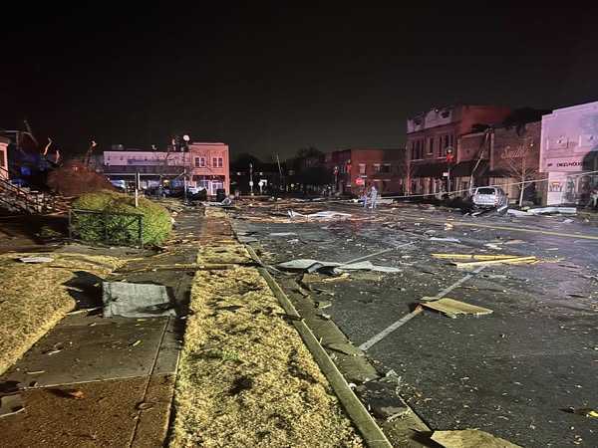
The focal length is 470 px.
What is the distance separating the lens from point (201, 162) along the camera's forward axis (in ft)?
249

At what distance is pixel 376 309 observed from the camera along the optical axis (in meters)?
7.56

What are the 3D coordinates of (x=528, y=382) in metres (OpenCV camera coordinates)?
(2.32, 1.61, 4.77)

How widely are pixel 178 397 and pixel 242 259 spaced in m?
7.93

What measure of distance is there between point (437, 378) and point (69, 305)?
522 cm

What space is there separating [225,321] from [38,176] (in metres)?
27.3

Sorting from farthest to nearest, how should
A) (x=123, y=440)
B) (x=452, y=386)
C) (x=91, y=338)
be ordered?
1. (x=91, y=338)
2. (x=452, y=386)
3. (x=123, y=440)

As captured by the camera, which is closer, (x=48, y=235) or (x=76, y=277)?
(x=76, y=277)

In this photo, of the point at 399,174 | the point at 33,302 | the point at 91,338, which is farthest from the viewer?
the point at 399,174

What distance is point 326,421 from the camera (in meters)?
3.75

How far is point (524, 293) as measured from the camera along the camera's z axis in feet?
28.5

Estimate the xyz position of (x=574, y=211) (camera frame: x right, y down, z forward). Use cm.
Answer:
(1823, -82, 3120)

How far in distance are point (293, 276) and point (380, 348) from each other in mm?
4536

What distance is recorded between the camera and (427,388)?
4645 mm

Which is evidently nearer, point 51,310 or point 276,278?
point 51,310

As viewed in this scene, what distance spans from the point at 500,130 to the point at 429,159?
1407cm

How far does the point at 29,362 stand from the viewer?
16.0 ft

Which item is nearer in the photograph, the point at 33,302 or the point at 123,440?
the point at 123,440

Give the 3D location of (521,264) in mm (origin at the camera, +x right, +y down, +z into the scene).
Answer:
(5601, 1015, 11859)

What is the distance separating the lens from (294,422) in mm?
3711

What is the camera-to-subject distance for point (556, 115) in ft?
122

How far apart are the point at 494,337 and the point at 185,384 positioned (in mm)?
4028

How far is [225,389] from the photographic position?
4270 mm
